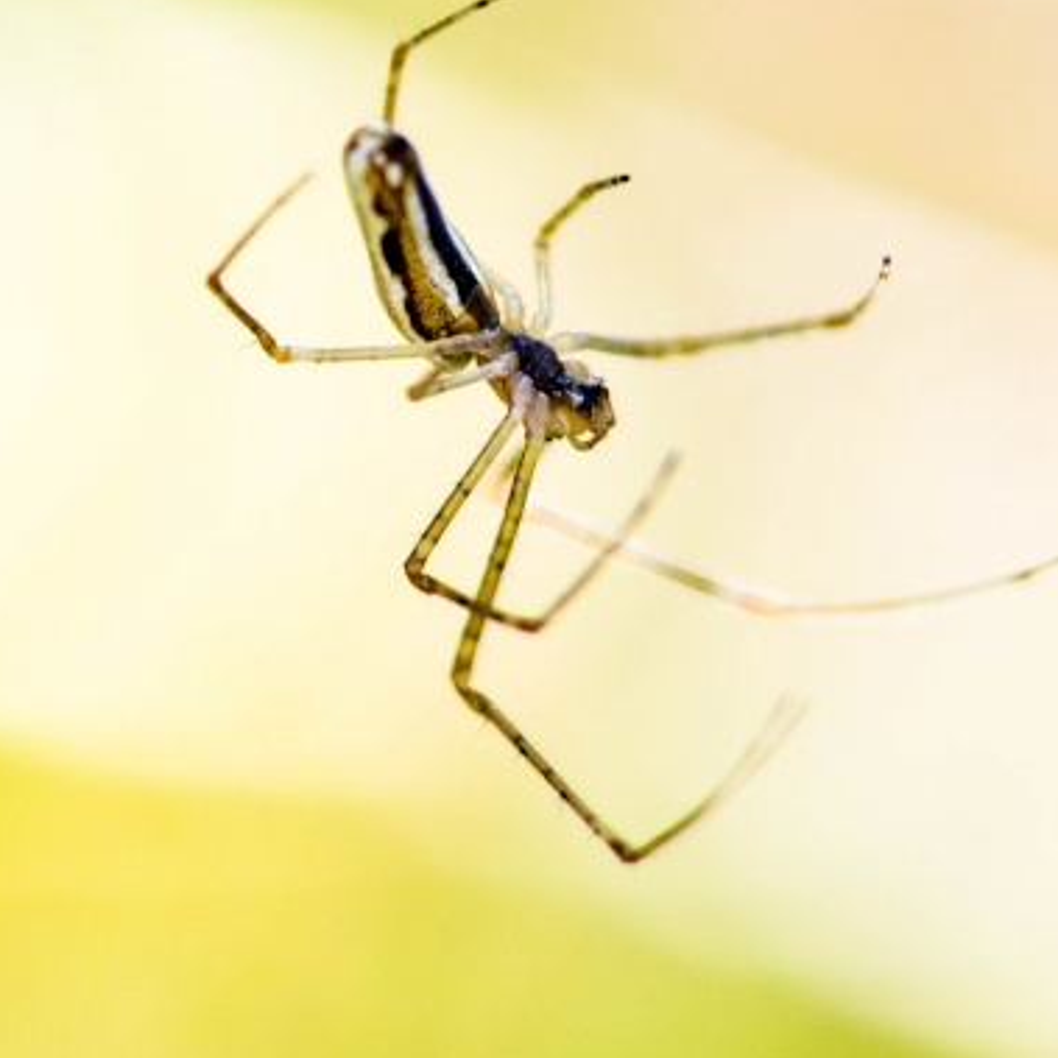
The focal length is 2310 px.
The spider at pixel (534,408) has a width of 0.011 m.
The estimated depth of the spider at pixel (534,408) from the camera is 0.038 m.
